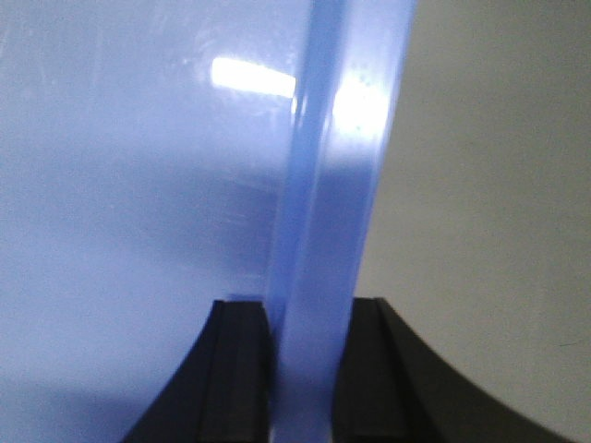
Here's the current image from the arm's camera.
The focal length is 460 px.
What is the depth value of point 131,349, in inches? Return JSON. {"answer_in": 5.9}
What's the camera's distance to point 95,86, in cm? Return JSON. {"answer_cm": 13.8}
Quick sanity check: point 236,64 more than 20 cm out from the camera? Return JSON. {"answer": false}
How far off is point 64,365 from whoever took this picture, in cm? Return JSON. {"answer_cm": 15.0}
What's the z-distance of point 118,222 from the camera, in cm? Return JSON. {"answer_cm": 14.4}
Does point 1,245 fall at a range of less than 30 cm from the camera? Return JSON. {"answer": true}
